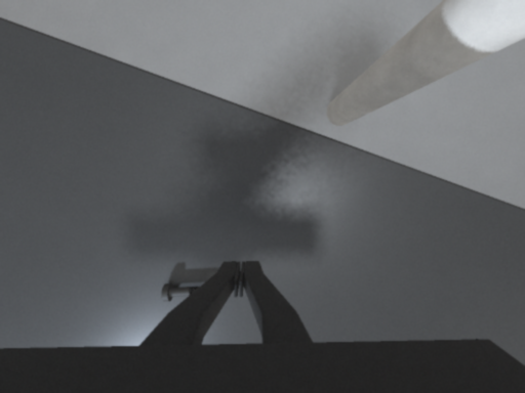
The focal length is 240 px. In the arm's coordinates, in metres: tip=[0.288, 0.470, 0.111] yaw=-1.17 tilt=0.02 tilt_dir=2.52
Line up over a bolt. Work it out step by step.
Bolt: pixel (175, 292)
Going straight down, the gripper lands at: (247, 237)
Gap right in the picture ≈ -0.062 m
Gap up in the picture ≈ -0.047 m
Picture right, in the arm's axes = (cos(yaw), sin(yaw)) = (cos(-1.17), sin(-1.17)) = (0.390, -0.921)
Picture up, in the arm's axes = (-sin(yaw), cos(yaw)) = (0.921, 0.390)
Move = gap right · picture right + gap up · picture up = -0.062 · (0.390, -0.921) + (-0.047) · (0.921, 0.390) = (-0.067, 0.039) m
New position = tip + move = (0.288, 0.470) + (-0.067, 0.039) = (0.221, 0.509) m
Distance to move = √((-0.067)² + 0.039²) = 0.078 m
Lined up before moving (within 0.02 m)? 0.078 ≥ 0.02, so no
